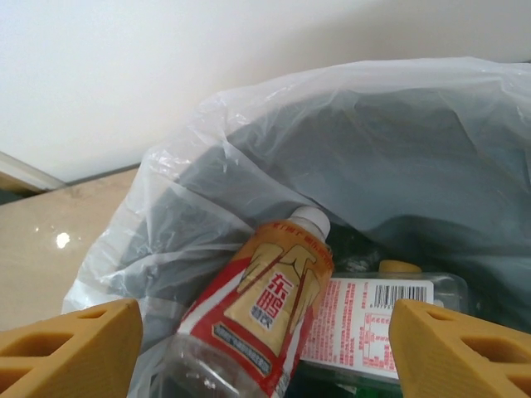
Move the jaws to point at the red-print bottle at x=373, y=327: how far each way? I need it in cm. Write numbers in words.
Right by six centimetres and down by seven centimetres.
How much up-down offset separates the white bag liner at x=290, y=108 from the TCP's approach line in the tool frame? I need it in cm. Write numbers in words.
Up by four centimetres.
How far is the red-and-yellow-labelled bottle at x=265, y=307 from my fingertips? I need it in cm. Write numbers in words.
Eight centimetres.
Left/right offset of the white bag liner at x=290, y=108 with respect to the end effector? I need it in cm. Write numbers in words.
Right by one centimetre.
